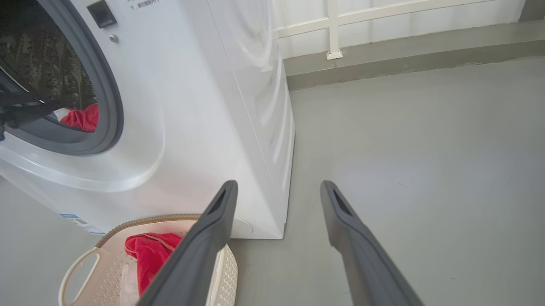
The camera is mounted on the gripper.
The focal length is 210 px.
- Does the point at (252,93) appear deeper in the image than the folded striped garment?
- not found
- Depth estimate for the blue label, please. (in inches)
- approximately 23 inches
